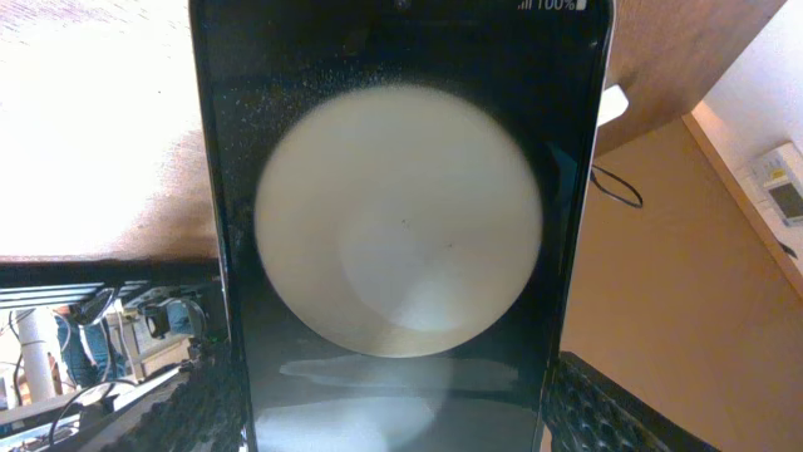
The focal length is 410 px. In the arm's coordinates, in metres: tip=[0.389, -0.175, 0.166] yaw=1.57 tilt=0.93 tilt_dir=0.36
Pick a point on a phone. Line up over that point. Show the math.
Phone: pixel (508, 55)
Spot straight below the gripper: (398, 370)
Error right in the picture ≈ 0.040 m
Error up in the picture ≈ 0.041 m
Picture right, in the arm's axes = (cos(yaw), sin(yaw)) = (cos(1.57), sin(1.57)) = (0.001, 1.000)
Picture up, in the arm's axes = (-sin(yaw), cos(yaw)) = (-1.000, 0.001)
Move = error right · picture right + error up · picture up = 0.040 · (0.001, 1.000) + 0.041 · (-1.000, 0.001) = (-0.041, 0.040) m
Goal = tip + move = (0.389, -0.175) + (-0.041, 0.040) = (0.348, -0.135) m
Length of the move = √((-0.041)² + 0.040²) = 0.057 m
Already lined up (within 0.02 m)? 0.057 ≥ 0.02, so no
